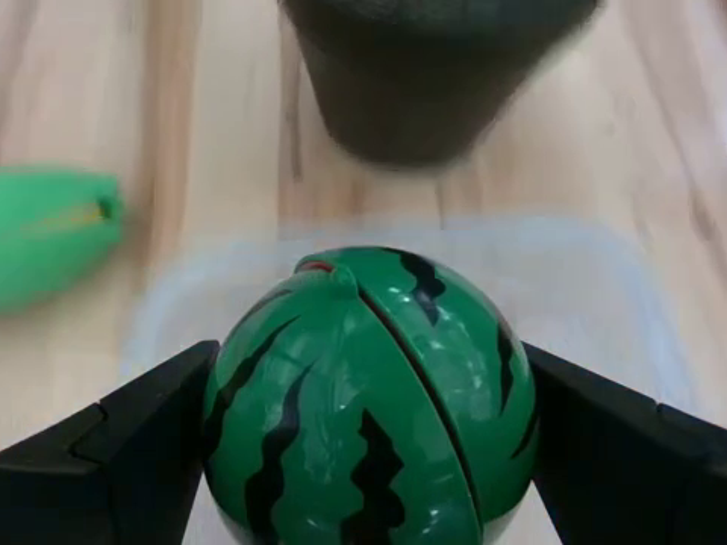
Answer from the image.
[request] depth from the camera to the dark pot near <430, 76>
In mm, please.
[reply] 150
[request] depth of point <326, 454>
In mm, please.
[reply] 66
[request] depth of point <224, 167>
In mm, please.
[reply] 225
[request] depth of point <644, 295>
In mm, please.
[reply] 211
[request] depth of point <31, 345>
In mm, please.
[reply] 189
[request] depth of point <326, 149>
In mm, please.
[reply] 231
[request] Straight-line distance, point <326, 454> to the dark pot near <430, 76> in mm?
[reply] 121
